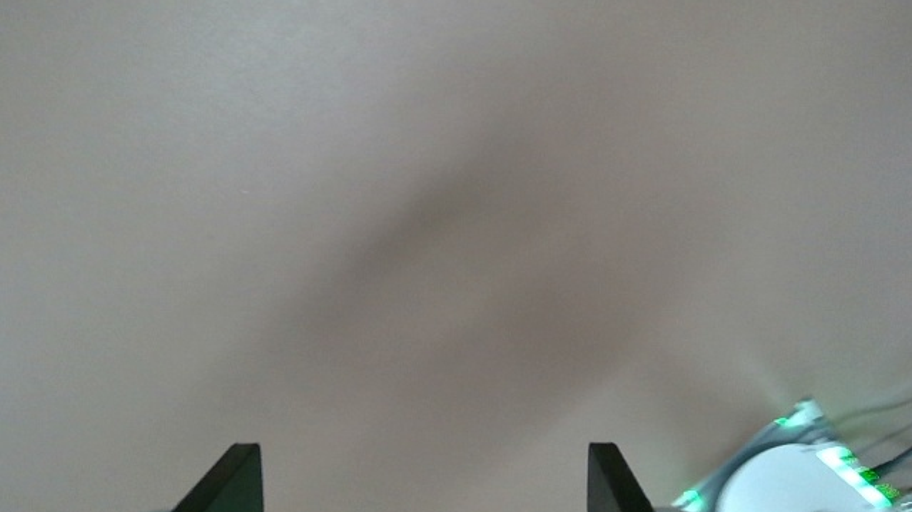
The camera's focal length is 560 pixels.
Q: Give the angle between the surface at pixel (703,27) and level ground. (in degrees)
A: 0
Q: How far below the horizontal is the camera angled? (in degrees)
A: 70
